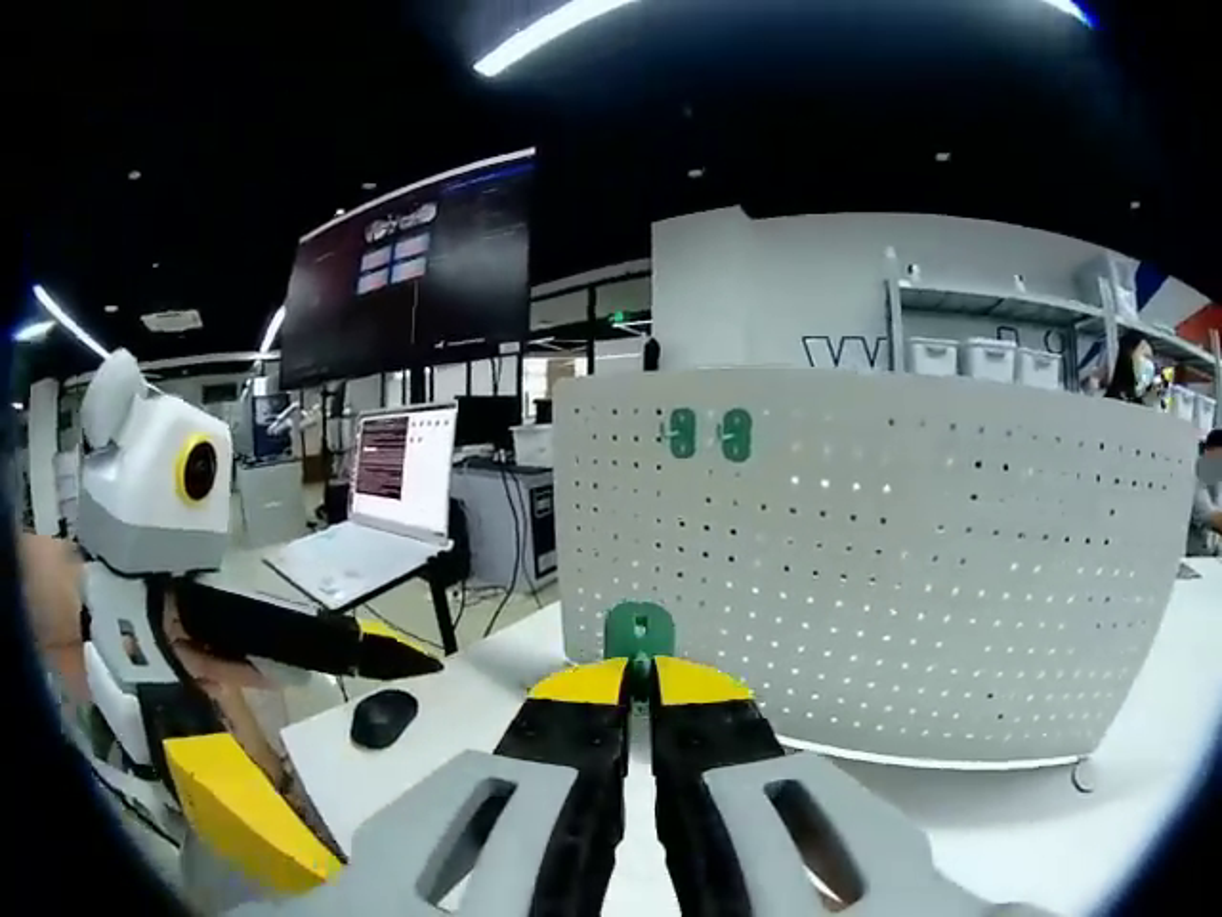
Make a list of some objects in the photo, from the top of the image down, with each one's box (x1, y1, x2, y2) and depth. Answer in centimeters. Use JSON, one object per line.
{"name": "large black display screen", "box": [281, 153, 533, 388], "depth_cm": 53.0}
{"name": "white storage bin", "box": [907, 336, 959, 376], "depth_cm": 164.0}
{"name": "black computer monitor", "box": [454, 395, 523, 449], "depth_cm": 286.9}
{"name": "silver laptop", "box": [263, 403, 456, 611], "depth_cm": 67.7}
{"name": "white storage bin", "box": [512, 424, 554, 468], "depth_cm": 230.4}
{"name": "black computer mouse", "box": [349, 688, 418, 751], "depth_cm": 31.8}

